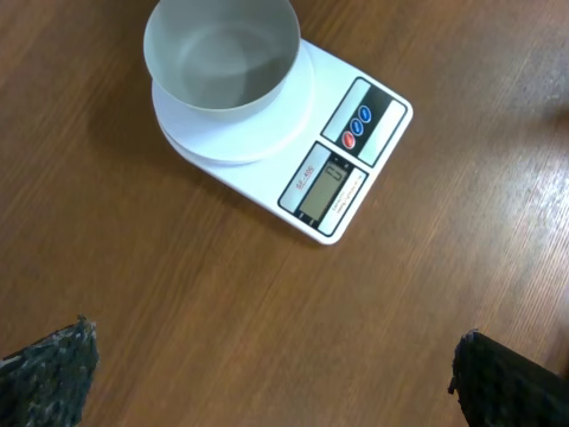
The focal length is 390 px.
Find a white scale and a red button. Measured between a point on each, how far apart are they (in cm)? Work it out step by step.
White scale: at (300, 155), depth ≈ 33.8 cm
Red button: at (347, 140), depth ≈ 34.3 cm
Difference across the image ≈ 4.5 cm
Depth difference = 34.3 − 33.8 = 0.5 cm
Distance = √(difference across the image² + depth difference²) = √(4.5² + 0.5²) = 4.5 cm
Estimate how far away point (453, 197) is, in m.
0.35
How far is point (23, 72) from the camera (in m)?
0.39
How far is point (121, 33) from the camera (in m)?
0.40
